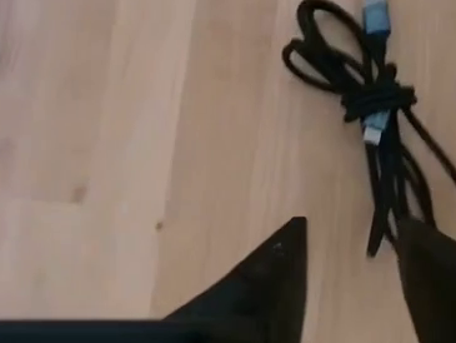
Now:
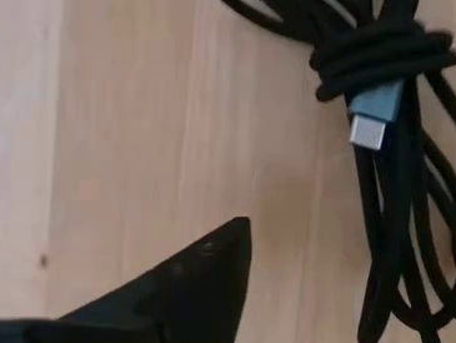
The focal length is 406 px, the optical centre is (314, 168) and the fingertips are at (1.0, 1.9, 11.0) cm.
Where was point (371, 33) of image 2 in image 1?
[373, 87]
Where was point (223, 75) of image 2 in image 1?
[283, 112]
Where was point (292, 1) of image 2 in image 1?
[333, 72]
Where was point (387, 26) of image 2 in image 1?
[381, 85]
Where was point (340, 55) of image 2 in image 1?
[358, 97]
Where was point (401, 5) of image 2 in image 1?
[388, 74]
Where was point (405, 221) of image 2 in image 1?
[391, 186]
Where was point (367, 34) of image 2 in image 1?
[371, 88]
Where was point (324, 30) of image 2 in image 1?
[348, 87]
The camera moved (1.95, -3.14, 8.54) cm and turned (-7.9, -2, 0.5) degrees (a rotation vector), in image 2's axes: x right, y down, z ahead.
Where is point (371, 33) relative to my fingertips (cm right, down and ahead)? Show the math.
Same point in image 1: (373, 87)
Lens distortion: small
Without the rotation = (373, 87) rotated by (7.9, 2, -0.5) degrees = (389, 25)
Parallax in x = 389 - 371 = 18 px
Pixels from centre = 389 - 314 = 75 px
Depth = (focal length * move right - pixels from centre * move ahead) / parallax = (406 * 1.95 - 75 * 8.54) / 18 = (791.7 - 640.5) / 18 = 151.2 / 18 = 8.4 cm
Right of the camera = (x - centre x) * depth / focal length = (371 - 314) * 8.4 / 406 = 1.2 cm
Down from the camera = (y - centre y) * depth / focal length = (33 - 168) * 8.4 / 406 = -2.8 cm
From the fingertips = (right, down, depth) - fingertips = (1.2, -2.8, 8.4) - (1.0, 1.9, 11.0) = (0.2, -4.7, -2.6) cm
Between the fingers? no
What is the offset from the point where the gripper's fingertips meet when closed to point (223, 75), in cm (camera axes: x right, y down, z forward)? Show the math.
Same point in image 1: (283, 112)
Lens distortion: small
Without the rotation = (283, 112) rotated by (7.9, 2, -0.5) degrees = (296, 54)
Parallax in x = 296 - 223 = 73 px
Pixels from centre = 296 - 314 = -18 px
Depth = (focal length * move right - pixels from centre * move ahead) / parallax = (406 * 1.95 - (-18) * 8.54) / 73 = (791.7 - (-153.72)) / 73 = 945.42 / 73 = 13.0 cm
Right of the camera = (x - centre x) * depth / focal length = (223 - 314) * 13.0 / 406 = -2.9 cm
Down from the camera = (y - centre y) * depth / focal length = (75 - 168) * 13.0 / 406 = -3.0 cm
From the fingertips = (right, down, depth) - fingertips = (-2.9, -3.0, 13.0) - (1.0, 1.9, 11.0) = (-3.9, -4.9, 2.0) cm
Between the fingers? no
